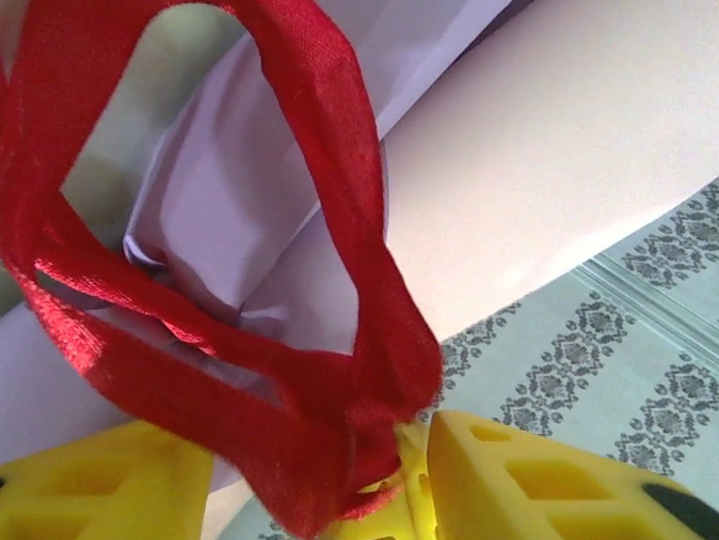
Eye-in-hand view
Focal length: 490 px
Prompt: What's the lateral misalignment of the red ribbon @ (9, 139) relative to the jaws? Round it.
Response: Left: 2 in

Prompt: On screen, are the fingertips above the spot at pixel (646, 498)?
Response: Yes

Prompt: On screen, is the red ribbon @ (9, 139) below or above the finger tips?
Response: Above

